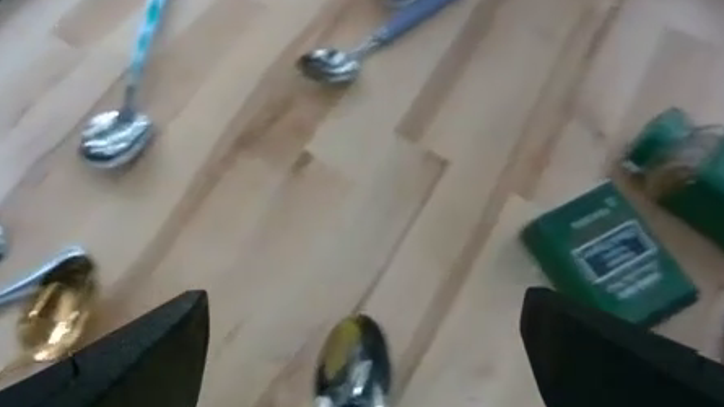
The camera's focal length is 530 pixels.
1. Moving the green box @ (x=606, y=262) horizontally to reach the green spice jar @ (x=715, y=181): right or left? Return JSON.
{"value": "right"}
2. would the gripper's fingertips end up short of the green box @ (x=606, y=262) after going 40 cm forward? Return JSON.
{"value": false}
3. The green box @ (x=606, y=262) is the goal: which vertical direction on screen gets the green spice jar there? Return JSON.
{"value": "down"}
